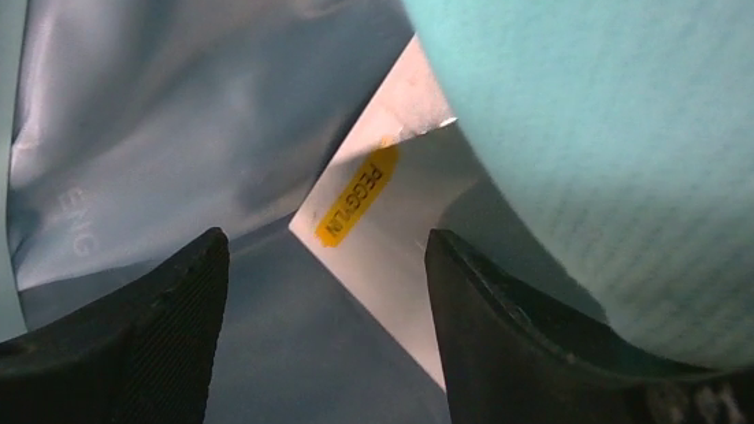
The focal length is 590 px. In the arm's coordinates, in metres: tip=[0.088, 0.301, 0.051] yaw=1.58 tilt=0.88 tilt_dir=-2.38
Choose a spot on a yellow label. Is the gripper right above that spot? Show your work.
Yellow label: pixel (389, 156)
Going straight down, the gripper lands at: (374, 218)
Offset right in the image ≈ 0.005 m
Offset up in the image ≈ 0.018 m
Image right, in the arm's axes = (cos(yaw), sin(yaw)) = (cos(1.58), sin(1.58)) = (-0.009, 1.000)
Image up, in the arm's axes = (-sin(yaw), cos(yaw)) = (-1.000, -0.009)
Move = offset right × image right + offset up × image up = 0.005 × (-0.009, 1.000) + 0.018 × (-1.000, -0.009) = (-0.018, 0.005) m
New position = tip + move = (0.088, 0.301) + (-0.018, 0.005) = (0.070, 0.306) m
Length of the move = √((-0.018)² + 0.005²) = 0.019 m
Lined up (within 0.02 m)? 0.019 < 0.02, so yes
